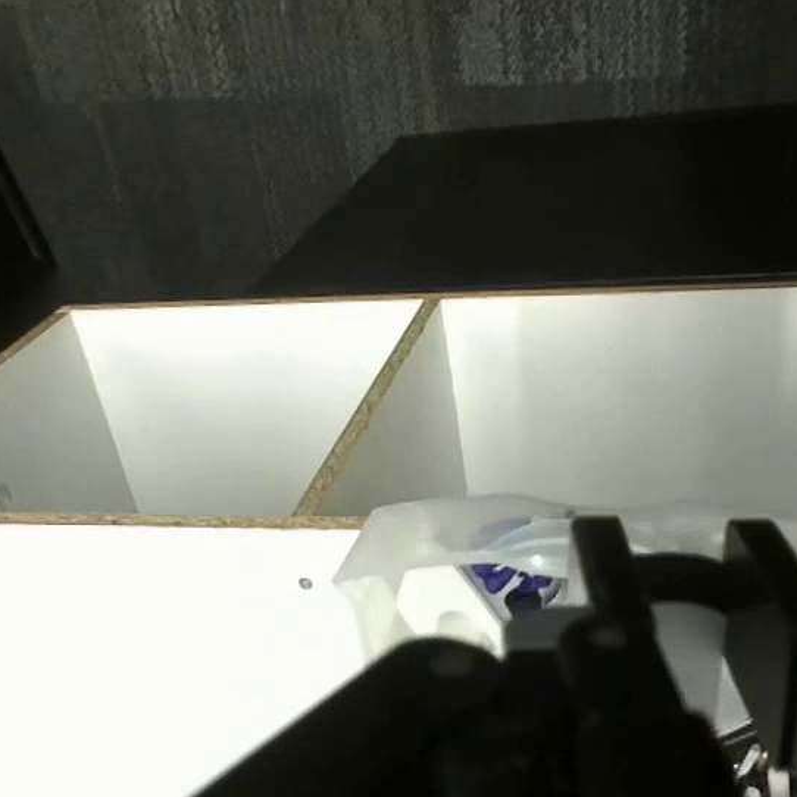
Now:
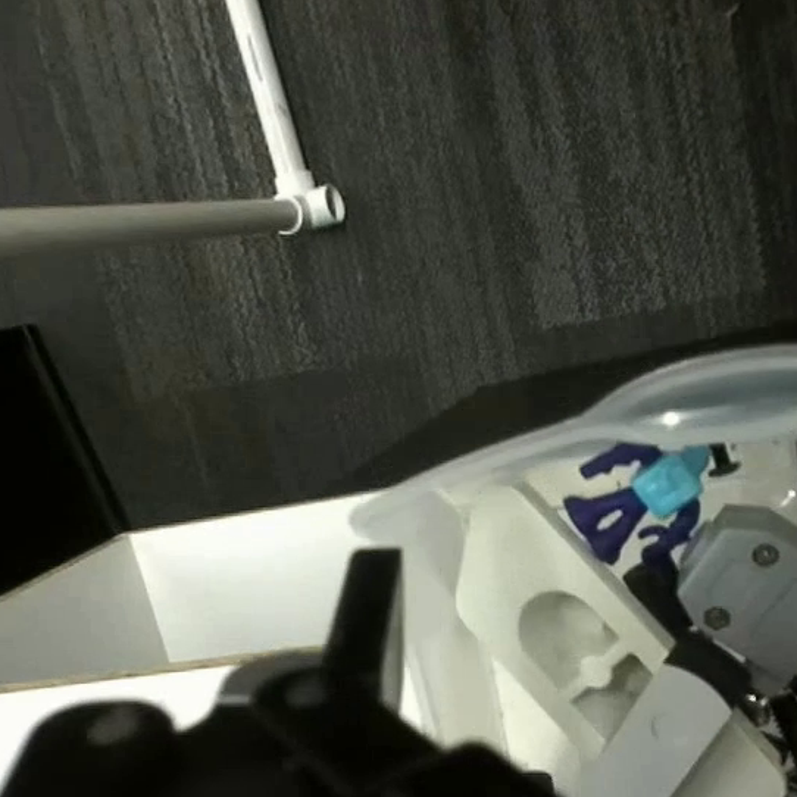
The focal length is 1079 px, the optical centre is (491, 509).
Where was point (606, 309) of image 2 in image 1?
[529, 75]
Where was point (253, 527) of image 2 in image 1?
[189, 319]
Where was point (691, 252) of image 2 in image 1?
[618, 27]
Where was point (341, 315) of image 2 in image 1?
[262, 43]
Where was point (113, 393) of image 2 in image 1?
[19, 93]
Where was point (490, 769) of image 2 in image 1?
on the gripper
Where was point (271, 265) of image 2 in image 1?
out of view
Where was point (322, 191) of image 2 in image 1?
out of view
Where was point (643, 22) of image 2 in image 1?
out of view
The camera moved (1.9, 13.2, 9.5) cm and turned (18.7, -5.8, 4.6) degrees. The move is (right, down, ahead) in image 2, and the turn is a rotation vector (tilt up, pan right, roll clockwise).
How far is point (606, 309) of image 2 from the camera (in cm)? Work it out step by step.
Same point in image 1: (529, 75)
Lens distortion: small
Without the rotation = (529, 75) rotated by (-18.7, 5.8, -4.6) degrees = (614, 441)
Parallax in y = 441 - 309 = 132 px
Pixels from centre = 441 - 509 = -68 px
Depth = (focal length * move down - pixels from centre * move ahead) / parallax = (1079 * 13.2 - (-68) * 9.5) / 132 = (14242.8 - (-646)) / 132 = 14888.8 / 132 = 112.8 cm
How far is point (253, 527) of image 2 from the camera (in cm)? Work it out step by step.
Same point in image 1: (189, 319)
Lens distortion: small
Without the rotation = (189, 319) rotated by (-18.7, 5.8, -4.6) degrees = (305, 695)
Parallax in y = 695 - 527 = 168 px
Pixels from centre = 695 - 509 = 186 px
Depth = (focal length * move down - pixels from centre * move ahead) / parallax = (1079 * 13.2 - 186 * 9.5) / 168 = (14242.8 - 1767) / 168 = 12475.8 / 168 = 74.3 cm
